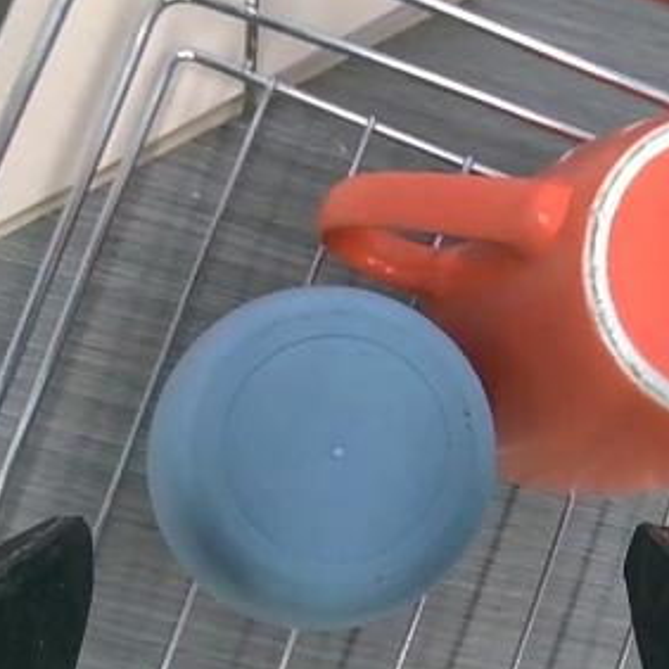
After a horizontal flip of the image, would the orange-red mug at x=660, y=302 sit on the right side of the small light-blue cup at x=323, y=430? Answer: no
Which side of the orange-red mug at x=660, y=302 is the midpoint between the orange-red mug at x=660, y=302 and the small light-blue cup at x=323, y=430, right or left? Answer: left
